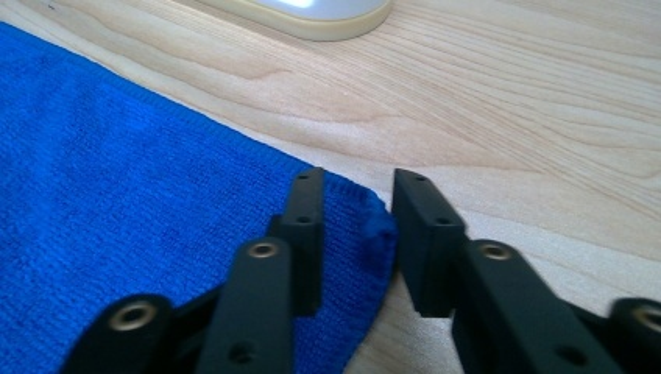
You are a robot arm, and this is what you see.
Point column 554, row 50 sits 154 mm from the camera.
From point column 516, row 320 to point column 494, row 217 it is 68 mm.
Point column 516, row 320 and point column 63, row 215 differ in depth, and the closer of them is point column 516, row 320.
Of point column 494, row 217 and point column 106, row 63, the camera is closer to point column 494, row 217.
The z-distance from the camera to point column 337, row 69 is 149 mm.
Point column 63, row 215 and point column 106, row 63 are 81 mm apart.
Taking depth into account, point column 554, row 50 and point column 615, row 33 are 35 mm apart.
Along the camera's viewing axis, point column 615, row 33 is 160 mm out.
